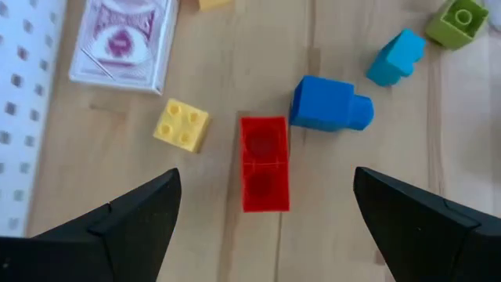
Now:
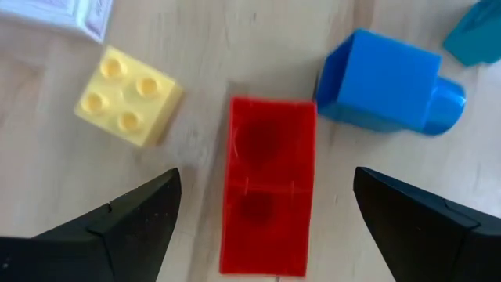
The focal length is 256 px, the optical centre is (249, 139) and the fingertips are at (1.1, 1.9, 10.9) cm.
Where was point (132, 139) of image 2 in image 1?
[186, 147]
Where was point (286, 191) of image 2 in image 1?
[274, 165]
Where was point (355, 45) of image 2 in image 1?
[304, 84]
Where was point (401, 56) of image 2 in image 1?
[331, 87]
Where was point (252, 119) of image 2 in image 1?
[253, 129]
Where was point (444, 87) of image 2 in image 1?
[358, 100]
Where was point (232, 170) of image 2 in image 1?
[244, 157]
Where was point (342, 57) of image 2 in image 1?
[299, 91]
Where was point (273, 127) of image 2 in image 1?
[264, 132]
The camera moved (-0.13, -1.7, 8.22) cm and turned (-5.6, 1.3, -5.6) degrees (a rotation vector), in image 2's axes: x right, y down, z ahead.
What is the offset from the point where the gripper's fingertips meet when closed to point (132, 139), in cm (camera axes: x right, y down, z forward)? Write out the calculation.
Same point in image 1: (186, 147)
Lens distortion: small
With the camera's turn undone = (186, 147) rotated by (5.6, -1.3, 5.6) degrees = (180, 115)
Shift in x = 180 - 132 = 48 px
Pixels from centre = 180 - 249 = -69 px
Depth = (focal length * move right - pixels from centre * move ahead) / shift = (256 * (-0.13) - (-69) * 8.22) / 48 = (-33.28 - (-567.18)) / 48 = 533.9 / 48 = 11.1 cm
Right of the camera = (x - centre x) * depth / focal length = (132 - 249) * 11.1 / 256 = -5.1 cm
Down from the camera = (y - centre y) * depth / focal length = (139 - 139) * 11.1 / 256 = 0.0 cm
Offset = (right, down, depth) - fingertips = (-5.1, 0.0, 11.1) - (1.1, 1.9, 10.9) = (-6.2, -1.9, 0.2) cm
Between the fingers? no
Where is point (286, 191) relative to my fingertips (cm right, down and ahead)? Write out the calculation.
Same point in image 1: (274, 165)
Lens distortion: small
With the camera's turn undone = (274, 165) rotated by (5.6, -1.3, 5.6) degrees = (267, 142)
Shift in y = 142 - 191 = -49 px
Pixels from centre = 142 - 139 = 3 px
Depth = (focal length * move down - pixels from centre * move ahead) / shift = (256 * (-1.7) - 3 * 8.22) / (-49) = (-435.2 - 24.66) / (-49) = -459.86 / (-49) = 9.4 cm
Right of the camera = (x - centre x) * depth / focal length = (286 - 249) * 9.4 / 256 = 1.4 cm
Down from the camera = (y - centre y) * depth / focal length = (191 - 139) * 9.4 / 256 = 1.9 cm
Offset = (right, down, depth) - fingertips = (1.4, 1.9, 9.4) - (1.1, 1.9, 10.9) = (0.3, 0.0, -1.5) cm
Between the fingers? yes
